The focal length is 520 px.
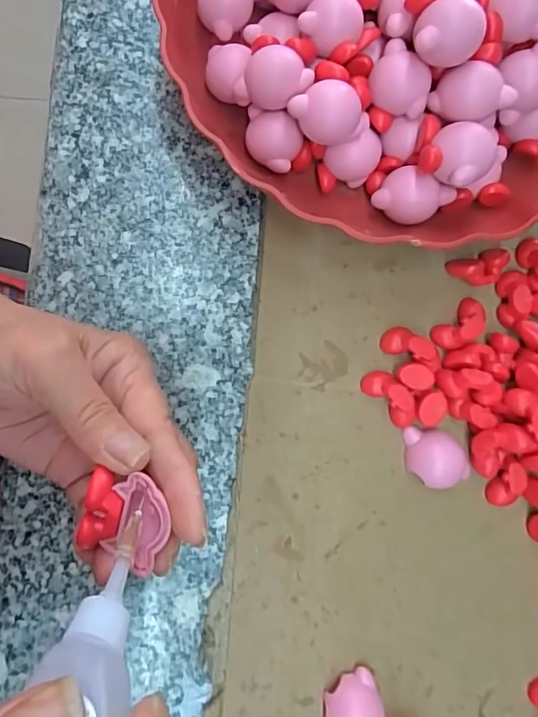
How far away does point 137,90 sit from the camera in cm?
26.0

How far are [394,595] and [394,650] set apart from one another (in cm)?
2.5

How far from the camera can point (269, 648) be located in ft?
0.925

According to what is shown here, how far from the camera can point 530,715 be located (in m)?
0.305

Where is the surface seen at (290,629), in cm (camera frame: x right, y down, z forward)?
(0.6, 12.6, 28.3)

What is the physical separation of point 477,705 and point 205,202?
28.5cm

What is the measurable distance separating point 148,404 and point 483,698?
22.4 centimetres

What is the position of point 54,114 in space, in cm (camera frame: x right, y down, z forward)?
(-12.0, -13.6, 25.2)

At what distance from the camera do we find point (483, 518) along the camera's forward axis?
0.300 m

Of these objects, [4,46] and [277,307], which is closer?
[277,307]

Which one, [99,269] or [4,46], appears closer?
[99,269]

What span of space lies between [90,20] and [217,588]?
0.312 metres

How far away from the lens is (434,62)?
0.227 m

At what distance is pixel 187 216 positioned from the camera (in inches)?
10.58

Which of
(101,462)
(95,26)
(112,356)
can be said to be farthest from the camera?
(95,26)

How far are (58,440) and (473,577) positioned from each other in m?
0.218

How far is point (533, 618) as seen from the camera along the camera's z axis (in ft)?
1.001

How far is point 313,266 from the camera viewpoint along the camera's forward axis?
0.918ft

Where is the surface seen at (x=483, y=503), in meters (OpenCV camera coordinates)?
(0.105, 0.068, 0.300)

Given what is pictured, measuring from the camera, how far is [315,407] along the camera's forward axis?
0.283 m

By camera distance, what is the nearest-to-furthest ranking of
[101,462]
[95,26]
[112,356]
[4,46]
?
[101,462] → [112,356] → [95,26] → [4,46]

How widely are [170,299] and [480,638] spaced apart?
0.747ft

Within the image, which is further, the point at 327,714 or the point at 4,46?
the point at 4,46
